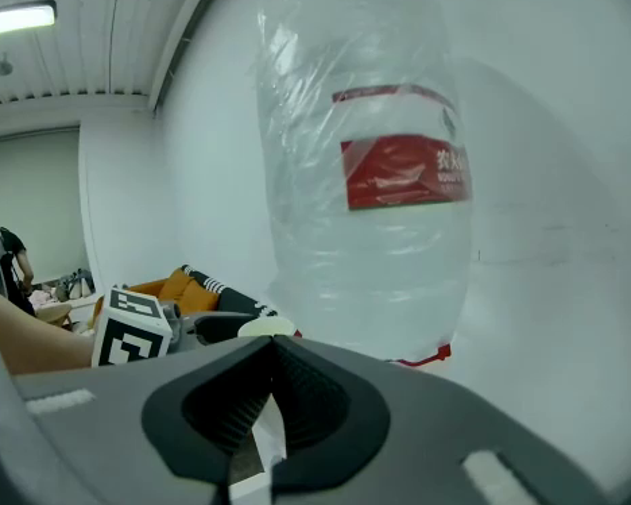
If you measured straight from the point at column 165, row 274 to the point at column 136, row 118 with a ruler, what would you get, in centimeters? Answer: 212.3cm
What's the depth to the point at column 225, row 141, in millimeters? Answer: 925mm
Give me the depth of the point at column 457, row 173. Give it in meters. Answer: 0.167m
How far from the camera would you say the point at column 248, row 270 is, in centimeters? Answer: 100.4cm
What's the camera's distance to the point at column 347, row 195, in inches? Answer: 6.4in
